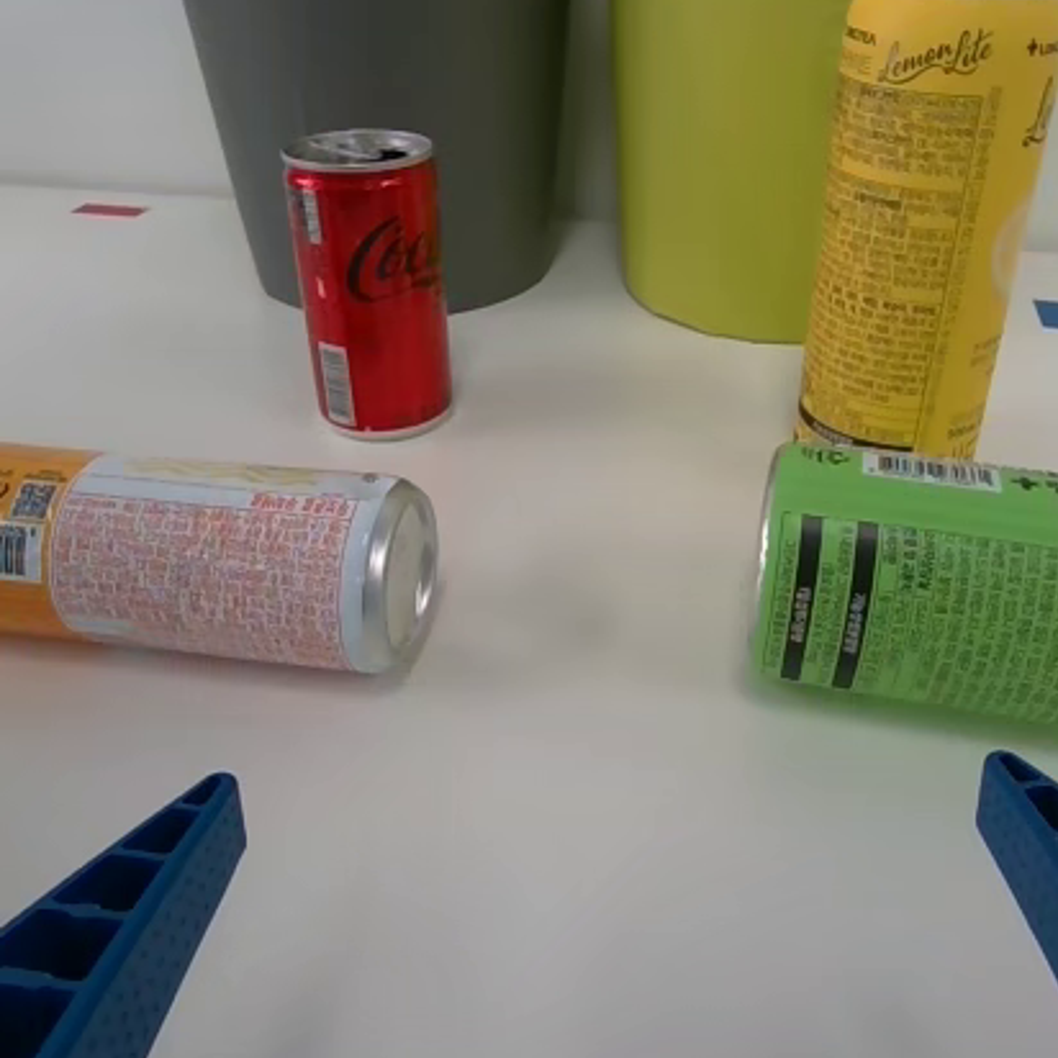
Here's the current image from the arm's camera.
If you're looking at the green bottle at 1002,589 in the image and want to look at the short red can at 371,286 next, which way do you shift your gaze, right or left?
left
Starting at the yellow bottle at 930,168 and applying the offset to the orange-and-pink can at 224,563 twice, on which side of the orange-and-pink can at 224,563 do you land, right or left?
left
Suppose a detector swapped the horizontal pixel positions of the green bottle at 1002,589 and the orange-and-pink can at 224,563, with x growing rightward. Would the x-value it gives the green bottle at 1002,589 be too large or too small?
too small
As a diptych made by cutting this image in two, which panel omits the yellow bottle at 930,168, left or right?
left
